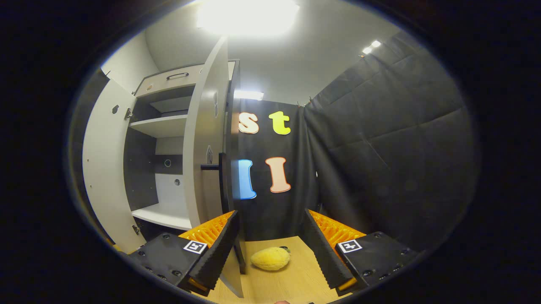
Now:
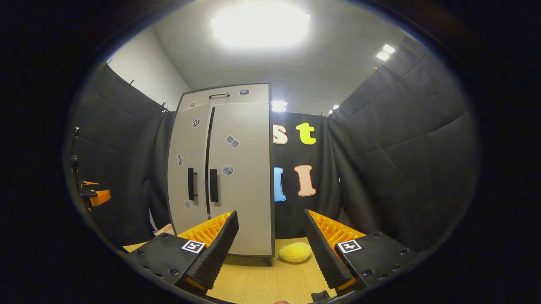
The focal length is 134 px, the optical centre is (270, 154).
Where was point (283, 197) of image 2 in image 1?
[253, 194]
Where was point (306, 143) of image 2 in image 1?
[279, 133]
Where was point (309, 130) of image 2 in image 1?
[283, 119]
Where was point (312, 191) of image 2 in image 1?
[287, 186]
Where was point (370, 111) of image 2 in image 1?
[353, 98]
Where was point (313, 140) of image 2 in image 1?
[288, 130]
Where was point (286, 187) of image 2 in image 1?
[256, 182]
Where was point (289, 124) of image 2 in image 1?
[261, 112]
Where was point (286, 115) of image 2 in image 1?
[258, 102]
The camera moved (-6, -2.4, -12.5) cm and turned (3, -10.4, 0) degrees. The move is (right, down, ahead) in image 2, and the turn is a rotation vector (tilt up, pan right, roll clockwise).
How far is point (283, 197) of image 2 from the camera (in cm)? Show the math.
In image 1: (253, 194)
Lens distortion: too large to triangulate
Depth ≈ 91.3 cm
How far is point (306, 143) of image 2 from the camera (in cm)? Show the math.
In image 1: (279, 133)
Lens distortion: small
Corrected for the turn = (279, 133) rotated by (-3, 10.4, 0) degrees = (304, 140)
Disparity in y = 140 − 143 = -3 px, too small to triangulate
Depth ≈ 120.7 cm
